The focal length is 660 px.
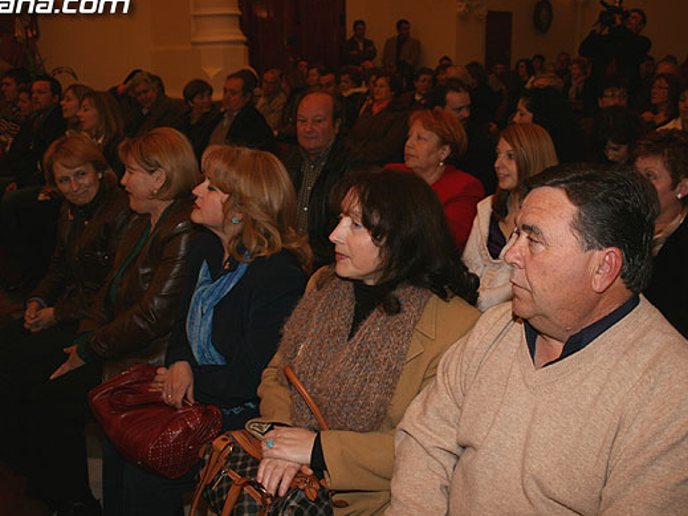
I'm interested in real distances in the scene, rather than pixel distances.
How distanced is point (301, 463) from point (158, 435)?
0.59 meters

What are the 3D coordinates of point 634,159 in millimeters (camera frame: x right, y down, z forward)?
(1150, -388, 2610)

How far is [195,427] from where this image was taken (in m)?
2.16

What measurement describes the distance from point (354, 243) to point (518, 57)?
13048mm

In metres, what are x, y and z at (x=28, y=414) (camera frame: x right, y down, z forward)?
(-1.31, 0.65, 2.78)

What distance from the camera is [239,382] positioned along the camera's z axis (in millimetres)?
2333

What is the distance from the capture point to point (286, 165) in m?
4.18

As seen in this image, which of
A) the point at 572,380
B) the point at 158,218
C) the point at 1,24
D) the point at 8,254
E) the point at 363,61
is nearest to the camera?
the point at 572,380

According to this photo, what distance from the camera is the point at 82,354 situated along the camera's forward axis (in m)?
2.85

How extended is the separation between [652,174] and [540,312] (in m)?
1.37

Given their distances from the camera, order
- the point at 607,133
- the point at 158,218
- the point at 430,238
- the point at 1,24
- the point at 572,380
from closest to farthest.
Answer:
the point at 572,380
the point at 430,238
the point at 158,218
the point at 607,133
the point at 1,24

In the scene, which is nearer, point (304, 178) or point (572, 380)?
point (572, 380)

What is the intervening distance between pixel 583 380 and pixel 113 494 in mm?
1807

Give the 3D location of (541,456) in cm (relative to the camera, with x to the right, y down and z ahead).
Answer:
(42, 42, 140)

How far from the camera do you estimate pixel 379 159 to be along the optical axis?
17.3ft

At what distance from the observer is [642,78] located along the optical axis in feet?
27.4

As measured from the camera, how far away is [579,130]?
171 inches

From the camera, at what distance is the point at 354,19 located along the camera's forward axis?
1242 cm

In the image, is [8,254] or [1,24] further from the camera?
[1,24]

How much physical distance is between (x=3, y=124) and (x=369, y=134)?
139 inches

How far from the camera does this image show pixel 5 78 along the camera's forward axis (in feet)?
22.1

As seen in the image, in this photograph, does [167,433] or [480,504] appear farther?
[167,433]

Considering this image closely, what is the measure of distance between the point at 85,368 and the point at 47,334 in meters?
0.47
